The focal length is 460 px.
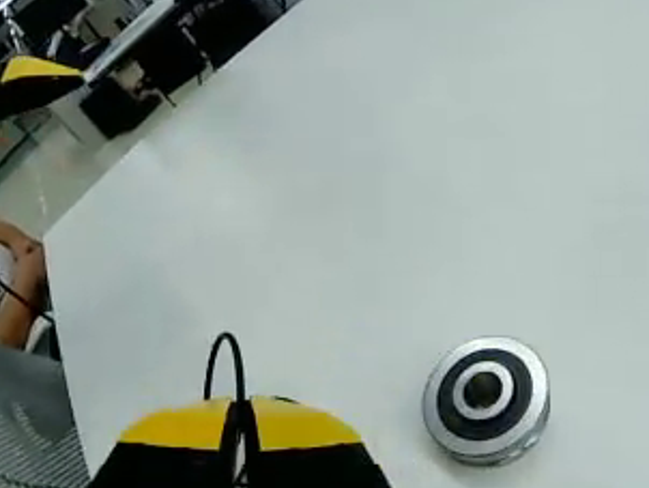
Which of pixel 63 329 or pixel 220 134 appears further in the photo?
pixel 220 134

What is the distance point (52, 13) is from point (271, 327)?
3808 millimetres

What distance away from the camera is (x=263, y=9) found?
7.087 ft

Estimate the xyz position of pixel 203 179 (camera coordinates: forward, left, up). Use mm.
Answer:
(375, 103, 55)

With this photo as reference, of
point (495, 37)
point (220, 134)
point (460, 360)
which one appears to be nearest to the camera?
point (460, 360)

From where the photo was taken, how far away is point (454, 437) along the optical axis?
0.129 metres

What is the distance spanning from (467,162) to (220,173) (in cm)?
21.5

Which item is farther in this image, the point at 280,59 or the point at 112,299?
the point at 280,59

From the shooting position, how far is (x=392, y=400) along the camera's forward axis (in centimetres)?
16.7

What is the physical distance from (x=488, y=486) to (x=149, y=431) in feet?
0.354

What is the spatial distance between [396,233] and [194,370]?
0.125 m

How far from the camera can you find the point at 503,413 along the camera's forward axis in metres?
0.125

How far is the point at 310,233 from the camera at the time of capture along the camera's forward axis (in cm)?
25.8

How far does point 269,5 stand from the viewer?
6.942 feet

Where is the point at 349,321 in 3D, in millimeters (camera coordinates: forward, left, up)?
(203, -12, -35)

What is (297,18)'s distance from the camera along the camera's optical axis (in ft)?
1.886

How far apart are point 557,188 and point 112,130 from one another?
3846 millimetres

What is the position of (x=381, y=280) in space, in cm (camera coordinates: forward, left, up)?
(21.1, -2.7, -1.7)

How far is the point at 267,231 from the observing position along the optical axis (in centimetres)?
28.1

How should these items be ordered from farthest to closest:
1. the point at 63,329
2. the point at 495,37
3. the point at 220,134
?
the point at 220,134
the point at 63,329
the point at 495,37

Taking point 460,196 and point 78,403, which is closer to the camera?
point 460,196

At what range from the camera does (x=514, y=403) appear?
125 millimetres

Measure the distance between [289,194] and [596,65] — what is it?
21.4cm
